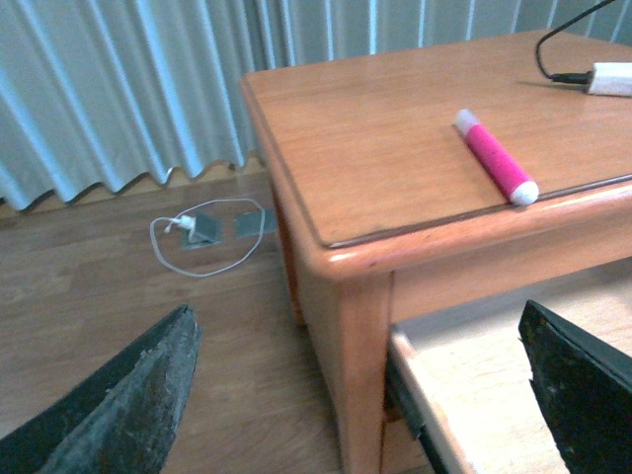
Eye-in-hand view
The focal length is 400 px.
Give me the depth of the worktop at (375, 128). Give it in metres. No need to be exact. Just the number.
0.37
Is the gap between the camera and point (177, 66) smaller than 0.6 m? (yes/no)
No
